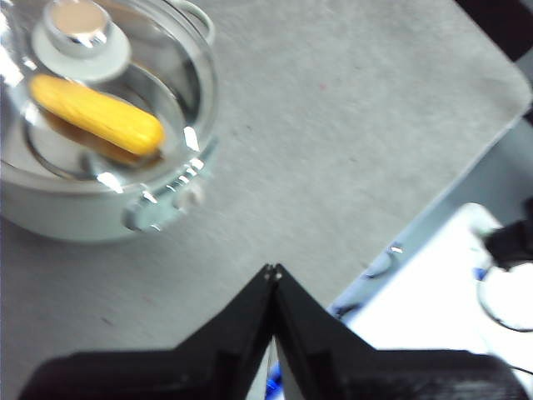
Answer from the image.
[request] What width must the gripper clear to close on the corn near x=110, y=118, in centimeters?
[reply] 3.9 centimeters
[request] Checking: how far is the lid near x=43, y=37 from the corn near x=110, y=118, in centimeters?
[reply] 9.4 centimeters
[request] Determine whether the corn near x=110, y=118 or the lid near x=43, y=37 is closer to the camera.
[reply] The lid
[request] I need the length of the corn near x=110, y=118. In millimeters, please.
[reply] 140 millimeters
